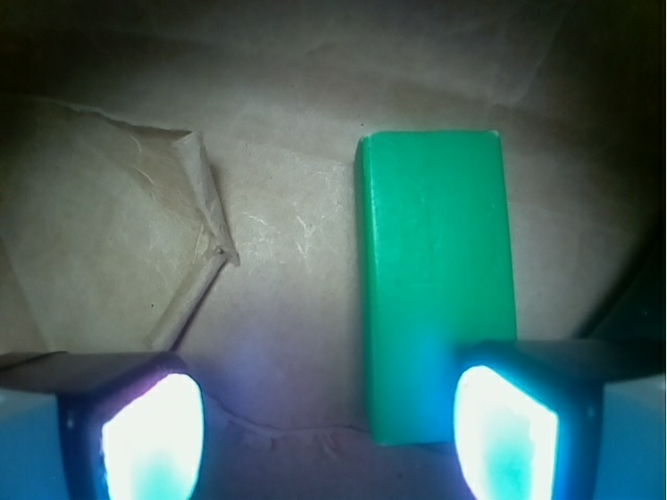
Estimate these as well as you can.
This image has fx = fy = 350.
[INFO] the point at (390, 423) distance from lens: 6.2 centimetres
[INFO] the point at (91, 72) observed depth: 7.6 centimetres
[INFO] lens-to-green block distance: 6.3 centimetres
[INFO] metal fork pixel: no metal fork in this image
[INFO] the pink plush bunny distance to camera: no pink plush bunny in this image
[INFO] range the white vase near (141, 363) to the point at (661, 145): not in the image
